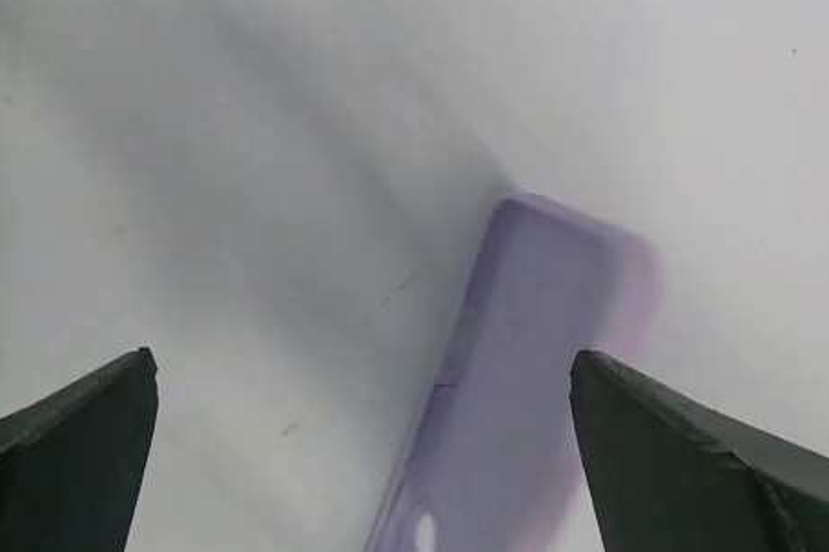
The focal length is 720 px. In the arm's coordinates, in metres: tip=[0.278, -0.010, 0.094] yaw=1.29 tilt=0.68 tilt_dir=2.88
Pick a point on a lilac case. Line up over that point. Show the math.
Lilac case: at (562, 283)
Spot straight below the gripper: (371, 287)
Gap right in the image ≈ 0.061 m
Gap up in the image ≈ 0.000 m
Image right, in the arm's axes = (cos(yaw), sin(yaw)) = (cos(1.29), sin(1.29)) = (0.277, 0.961)
Image up, in the arm's axes = (-sin(yaw), cos(yaw)) = (-0.961, 0.277)
Move = gap right · image right + gap up · image up = 0.061 · (0.277, 0.961) + 0.000 · (-0.961, 0.277) = (0.017, 0.059) m
Goal = tip + move = (0.278, -0.010) + (0.017, 0.059) = (0.295, 0.049) m
Length of the move = √(0.017² + 0.059²) = 0.061 m
Lined up already (within 0.02 m)? 0.061 ≥ 0.02, so no
